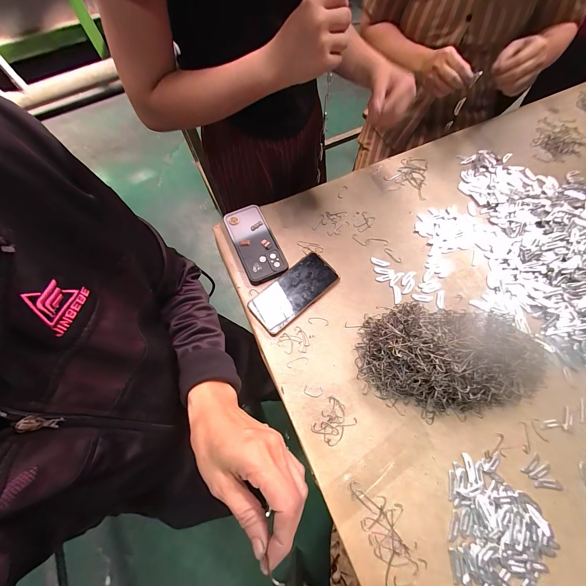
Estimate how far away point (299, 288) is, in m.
0.461
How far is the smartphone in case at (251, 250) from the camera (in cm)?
50.9
